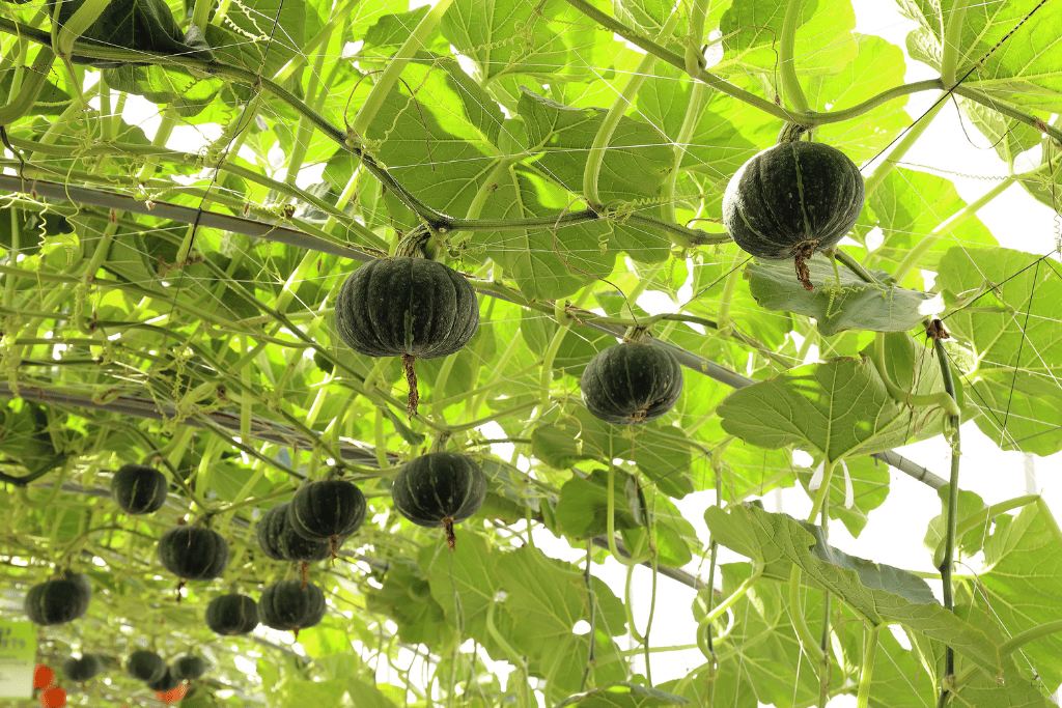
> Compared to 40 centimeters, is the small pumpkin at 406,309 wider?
no
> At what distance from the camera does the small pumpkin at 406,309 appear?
approx. 119.5 centimeters
